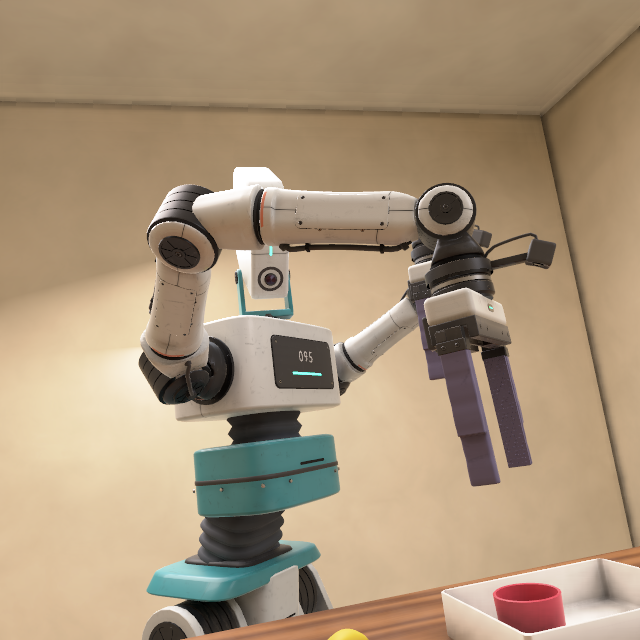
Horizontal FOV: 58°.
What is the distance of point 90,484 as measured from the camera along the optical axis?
2.19 meters

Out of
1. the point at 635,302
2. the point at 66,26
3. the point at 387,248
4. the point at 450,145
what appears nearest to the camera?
the point at 387,248

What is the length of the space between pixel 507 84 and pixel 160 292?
2536mm

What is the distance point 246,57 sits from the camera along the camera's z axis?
2.35 meters

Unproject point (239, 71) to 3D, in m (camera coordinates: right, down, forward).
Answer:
(-0.336, -1.037, 2.430)

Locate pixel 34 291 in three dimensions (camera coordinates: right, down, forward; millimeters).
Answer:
(-1126, -112, 2297)

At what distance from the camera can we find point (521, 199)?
9.670 feet

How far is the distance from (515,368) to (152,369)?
217.8 centimetres

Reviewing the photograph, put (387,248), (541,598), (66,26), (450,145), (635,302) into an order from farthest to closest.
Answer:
(450,145) > (635,302) > (66,26) > (387,248) > (541,598)

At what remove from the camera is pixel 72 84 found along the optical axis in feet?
7.81

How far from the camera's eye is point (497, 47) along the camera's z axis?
2.48 m

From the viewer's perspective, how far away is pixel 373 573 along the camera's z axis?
236.8 centimetres

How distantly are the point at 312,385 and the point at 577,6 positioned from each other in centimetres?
207.5

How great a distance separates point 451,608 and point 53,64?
240.1cm

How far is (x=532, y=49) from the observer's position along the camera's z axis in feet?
8.29

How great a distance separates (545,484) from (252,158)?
1987 mm

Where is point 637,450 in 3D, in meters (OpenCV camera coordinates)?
(1.433, 0.589, 2.627)

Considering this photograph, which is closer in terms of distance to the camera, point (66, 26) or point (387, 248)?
point (387, 248)

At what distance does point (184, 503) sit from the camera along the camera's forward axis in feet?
7.40

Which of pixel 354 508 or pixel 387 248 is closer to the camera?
pixel 387 248

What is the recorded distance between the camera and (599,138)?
272.1 centimetres

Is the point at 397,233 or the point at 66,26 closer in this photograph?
the point at 397,233

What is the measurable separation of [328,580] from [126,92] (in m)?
2.19
